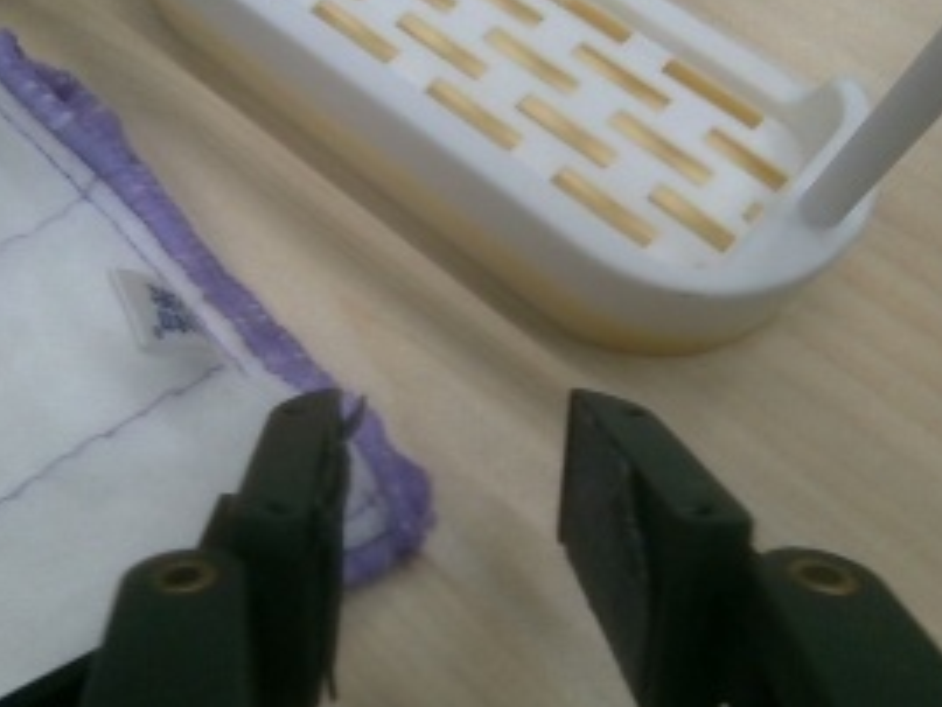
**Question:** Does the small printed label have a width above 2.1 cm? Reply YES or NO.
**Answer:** NO

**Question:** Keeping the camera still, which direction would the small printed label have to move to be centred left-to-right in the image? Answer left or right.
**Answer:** Right

